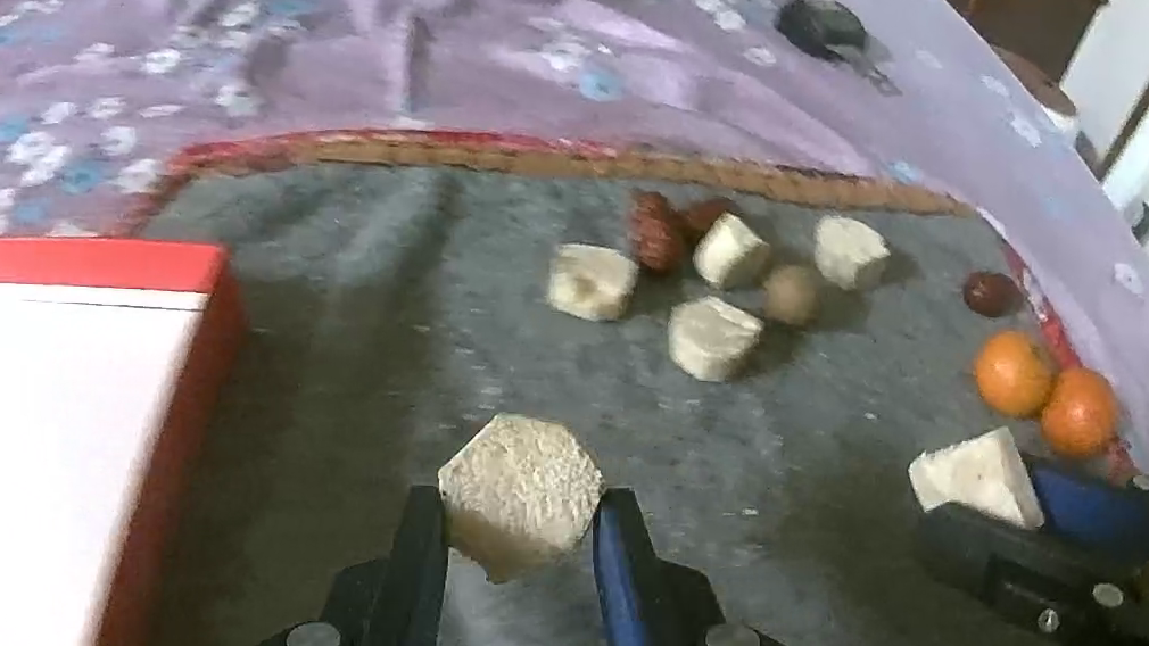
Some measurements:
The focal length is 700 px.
1. If the lone date were pushed straight toward the pale hexagonal chunk, which way would it move from the camera's view, left or right?
left
2. Sharing only one half of the picture, left or right, which half would mostly show the lone date?
right
3. For someone opposite the camera, to bring the pale hexagonal chunk closer to the small brown round fruit located at <790, 293>, should I say move it to your left or right?
left
4. Applying a synthetic depth-of-field filter focused right near the lens, which would lose more detail, the pale hexagonal chunk or the small brown round fruit located at <790, 293>?
the small brown round fruit
